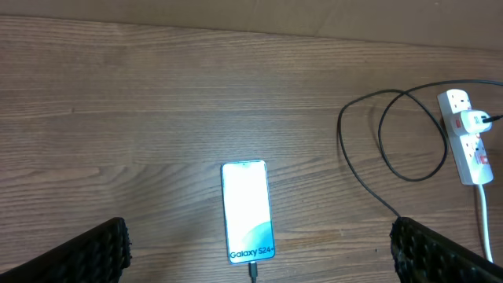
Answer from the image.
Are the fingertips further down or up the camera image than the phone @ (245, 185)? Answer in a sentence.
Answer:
In the camera image, the fingertips appear further down.
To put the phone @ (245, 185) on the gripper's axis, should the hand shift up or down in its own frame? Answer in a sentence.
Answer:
It's down in the gripper's frame.
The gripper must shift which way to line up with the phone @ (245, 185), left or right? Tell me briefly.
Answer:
Left.
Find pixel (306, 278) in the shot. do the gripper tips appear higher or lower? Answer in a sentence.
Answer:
The gripper tips are higher in the shot.
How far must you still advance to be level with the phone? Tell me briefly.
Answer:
About 10.9 inches.
